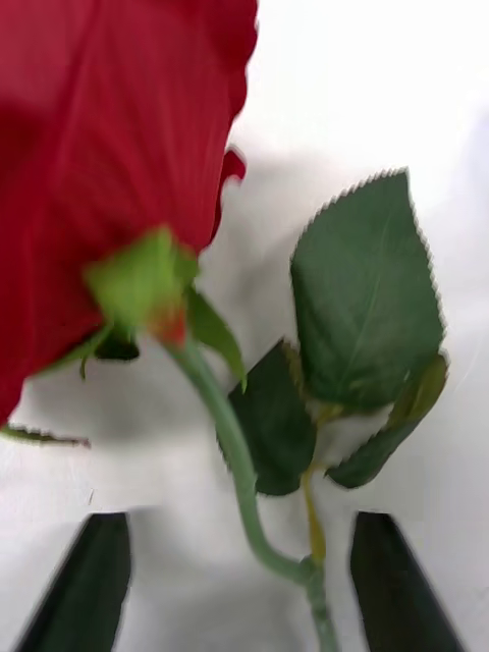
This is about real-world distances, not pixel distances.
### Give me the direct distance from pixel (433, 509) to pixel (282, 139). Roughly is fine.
13 centimeters.

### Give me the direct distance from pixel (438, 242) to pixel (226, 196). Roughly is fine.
7 centimeters.

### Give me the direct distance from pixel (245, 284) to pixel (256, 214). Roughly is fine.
2 centimeters.

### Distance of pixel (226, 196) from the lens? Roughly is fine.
12 centimeters.

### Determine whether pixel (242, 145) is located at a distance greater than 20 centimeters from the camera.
No.

